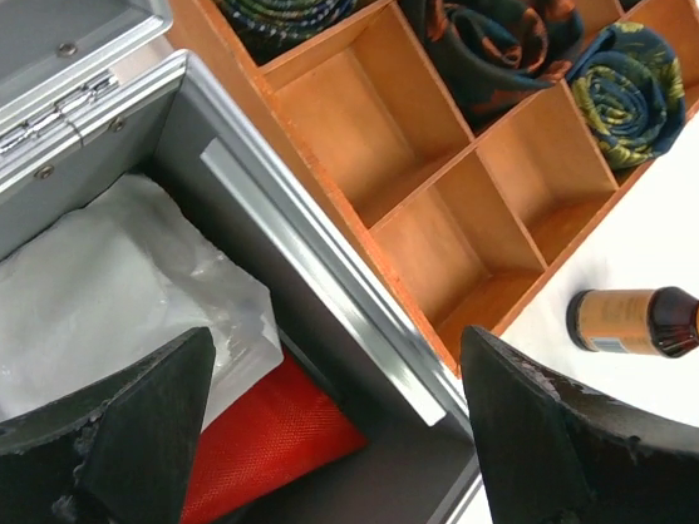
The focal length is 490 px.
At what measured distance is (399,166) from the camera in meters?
0.288

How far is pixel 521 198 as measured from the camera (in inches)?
13.03

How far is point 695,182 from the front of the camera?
0.436 meters

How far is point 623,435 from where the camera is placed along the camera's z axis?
69 mm

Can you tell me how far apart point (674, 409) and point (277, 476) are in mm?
363

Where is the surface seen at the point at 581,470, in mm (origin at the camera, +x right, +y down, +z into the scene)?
(35, 32, 74)

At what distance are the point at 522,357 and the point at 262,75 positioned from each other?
0.158 m

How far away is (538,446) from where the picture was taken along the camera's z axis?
0.090 metres

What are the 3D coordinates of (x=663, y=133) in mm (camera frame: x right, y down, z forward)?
(208, -85, 327)

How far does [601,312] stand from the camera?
32.6 centimetres

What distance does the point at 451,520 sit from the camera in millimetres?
149

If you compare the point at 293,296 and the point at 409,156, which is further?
the point at 409,156

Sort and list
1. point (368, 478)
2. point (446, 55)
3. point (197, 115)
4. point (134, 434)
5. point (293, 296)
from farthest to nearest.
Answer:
point (446, 55) → point (368, 478) → point (293, 296) → point (197, 115) → point (134, 434)

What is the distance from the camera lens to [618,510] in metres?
0.064

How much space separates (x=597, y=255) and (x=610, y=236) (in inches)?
0.86

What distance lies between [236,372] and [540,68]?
0.229m

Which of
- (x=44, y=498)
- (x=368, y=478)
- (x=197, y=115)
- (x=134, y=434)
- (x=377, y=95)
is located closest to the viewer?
(x=44, y=498)

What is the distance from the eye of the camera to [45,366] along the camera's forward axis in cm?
13.5

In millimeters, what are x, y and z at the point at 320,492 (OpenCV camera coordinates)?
(-12, 97, 202)

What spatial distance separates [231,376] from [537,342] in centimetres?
24.8

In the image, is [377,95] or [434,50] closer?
[434,50]

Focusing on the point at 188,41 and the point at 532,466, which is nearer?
the point at 532,466

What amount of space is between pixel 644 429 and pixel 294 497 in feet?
0.569
